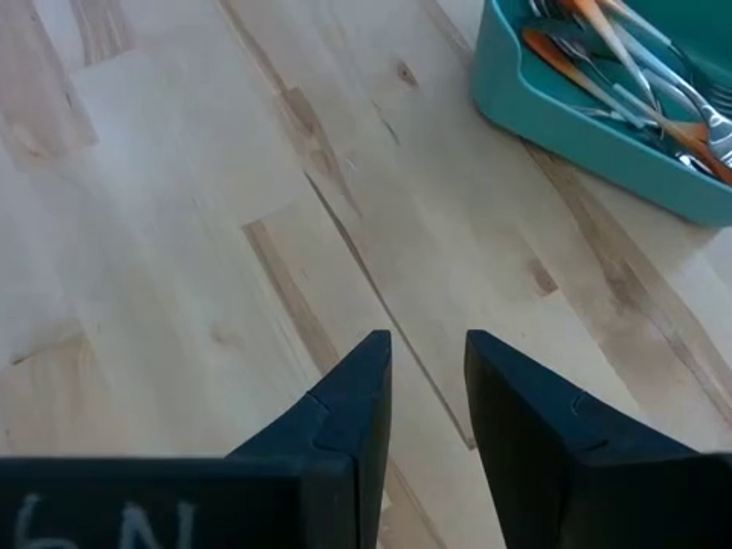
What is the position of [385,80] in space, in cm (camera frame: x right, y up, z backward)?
(1.2, 11.5, -29.6)

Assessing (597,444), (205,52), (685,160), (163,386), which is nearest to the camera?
(597,444)

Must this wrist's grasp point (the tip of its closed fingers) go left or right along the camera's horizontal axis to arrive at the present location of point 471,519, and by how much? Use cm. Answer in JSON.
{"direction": "right", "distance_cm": 3.3}

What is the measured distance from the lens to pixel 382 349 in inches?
3.72

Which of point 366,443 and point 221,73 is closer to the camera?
point 366,443

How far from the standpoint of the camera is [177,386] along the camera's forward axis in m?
0.238

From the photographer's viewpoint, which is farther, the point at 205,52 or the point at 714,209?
the point at 205,52

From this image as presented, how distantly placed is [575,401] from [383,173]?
21.9 cm

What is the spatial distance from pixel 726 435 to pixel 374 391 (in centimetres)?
25.8

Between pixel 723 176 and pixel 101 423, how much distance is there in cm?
32.5

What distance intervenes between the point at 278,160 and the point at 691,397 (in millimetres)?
252

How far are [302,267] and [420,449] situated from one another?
0.106 meters

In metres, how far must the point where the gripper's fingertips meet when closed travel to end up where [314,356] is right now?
0.145

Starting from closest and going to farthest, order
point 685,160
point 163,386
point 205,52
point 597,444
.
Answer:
point 597,444
point 163,386
point 685,160
point 205,52

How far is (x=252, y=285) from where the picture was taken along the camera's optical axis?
25.4cm

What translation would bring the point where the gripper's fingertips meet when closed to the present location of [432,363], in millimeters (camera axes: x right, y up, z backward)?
(17, -26, -140)

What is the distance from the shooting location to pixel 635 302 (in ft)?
0.864

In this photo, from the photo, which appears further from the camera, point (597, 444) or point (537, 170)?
point (537, 170)

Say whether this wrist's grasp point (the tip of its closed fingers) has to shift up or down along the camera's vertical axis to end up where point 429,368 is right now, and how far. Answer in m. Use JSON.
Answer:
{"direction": "down", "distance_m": 0.028}

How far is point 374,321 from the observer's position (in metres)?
0.253

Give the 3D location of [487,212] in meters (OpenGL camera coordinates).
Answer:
(0.067, 0.034, -0.274)

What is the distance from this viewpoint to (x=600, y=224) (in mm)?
276

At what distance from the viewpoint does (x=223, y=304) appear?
251mm

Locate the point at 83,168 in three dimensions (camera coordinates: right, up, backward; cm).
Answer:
(-14.8, 5.6, -26.8)

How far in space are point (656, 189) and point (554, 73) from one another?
0.315 feet

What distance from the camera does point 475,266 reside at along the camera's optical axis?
0.264 m

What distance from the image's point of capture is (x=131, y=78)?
0.286 meters
